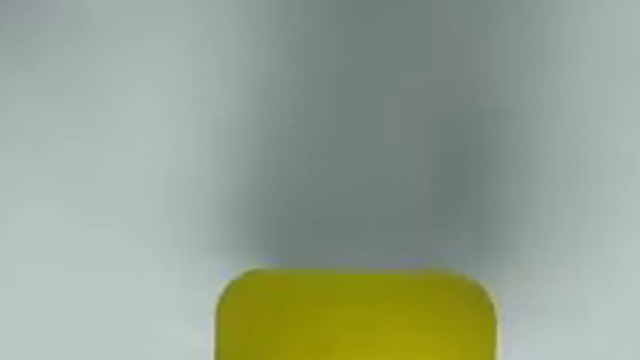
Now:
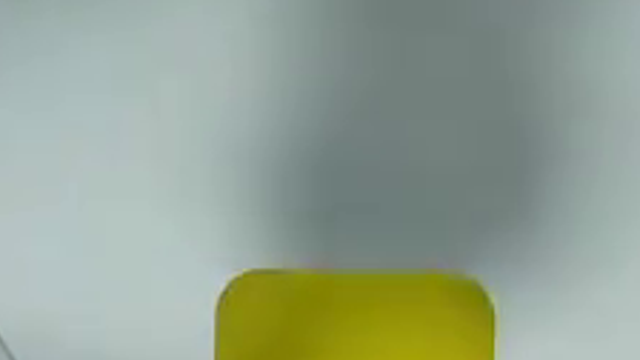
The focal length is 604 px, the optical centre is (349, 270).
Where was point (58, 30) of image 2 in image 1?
out of view
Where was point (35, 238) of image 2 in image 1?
out of view
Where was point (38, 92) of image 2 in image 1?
out of view
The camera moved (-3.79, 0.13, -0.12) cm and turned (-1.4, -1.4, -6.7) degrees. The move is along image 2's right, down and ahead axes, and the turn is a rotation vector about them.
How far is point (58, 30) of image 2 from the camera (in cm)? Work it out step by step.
Same point in image 1: out of view, so can't triangulate
Depth ≈ 19.9 cm
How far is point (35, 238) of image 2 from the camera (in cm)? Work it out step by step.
Same point in image 1: out of view, so can't triangulate
Depth ≈ 20.1 cm
